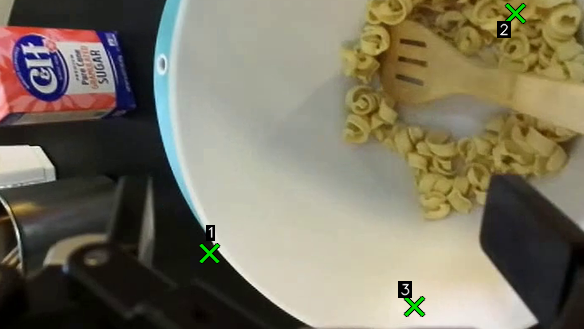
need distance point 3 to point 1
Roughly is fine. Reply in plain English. A string stretched from point 3 to point 1 would measure 311 mm.
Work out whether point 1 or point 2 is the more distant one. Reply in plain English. In terms of distance to the camera, between point 1 and point 2 the larger belongs to point 1.
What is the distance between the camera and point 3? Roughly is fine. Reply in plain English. Point 3 has a depth from the camera of 383 mm.
